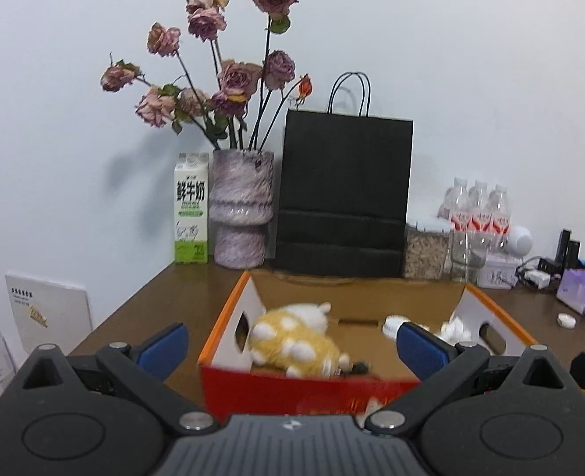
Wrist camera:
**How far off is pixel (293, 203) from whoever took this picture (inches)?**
25.6 inches.

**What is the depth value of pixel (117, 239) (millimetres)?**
812 millimetres.

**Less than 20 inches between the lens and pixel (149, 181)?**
No.

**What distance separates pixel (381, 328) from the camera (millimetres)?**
454 millimetres.

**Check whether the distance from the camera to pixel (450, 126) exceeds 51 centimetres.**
Yes.

